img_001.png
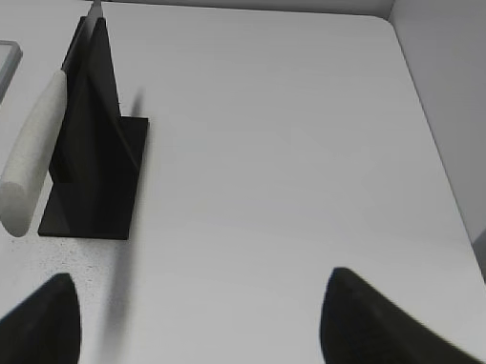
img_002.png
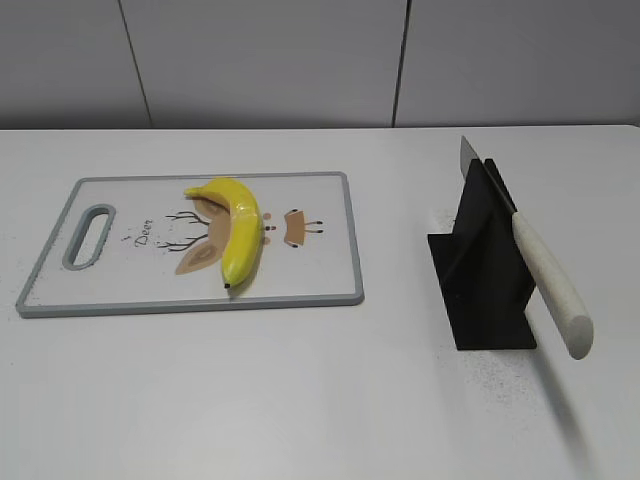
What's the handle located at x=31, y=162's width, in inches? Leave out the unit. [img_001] 0.8
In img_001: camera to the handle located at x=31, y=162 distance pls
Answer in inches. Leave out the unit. 10.6
